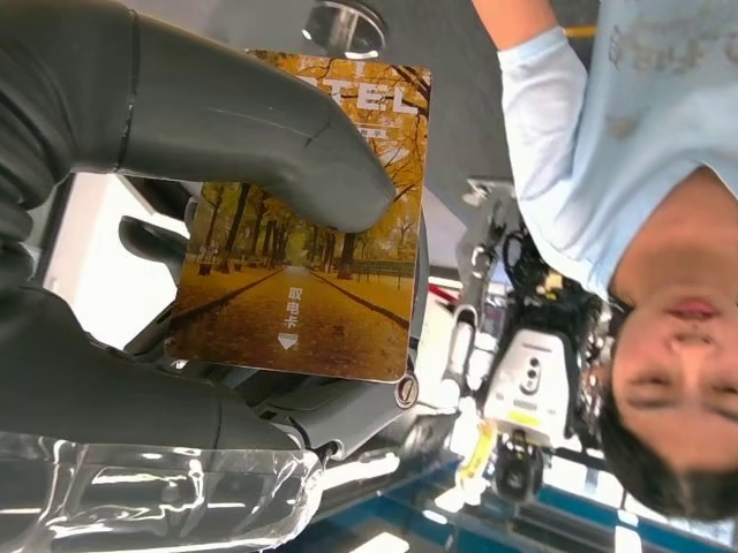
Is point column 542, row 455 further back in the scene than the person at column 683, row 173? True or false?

True.

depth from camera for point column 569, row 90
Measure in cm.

Approx. 60.4cm.

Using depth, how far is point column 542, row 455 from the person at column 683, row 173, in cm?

Approx. 138.5cm.

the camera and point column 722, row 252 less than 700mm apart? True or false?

True.

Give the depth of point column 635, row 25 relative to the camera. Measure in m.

Approx. 0.609m.

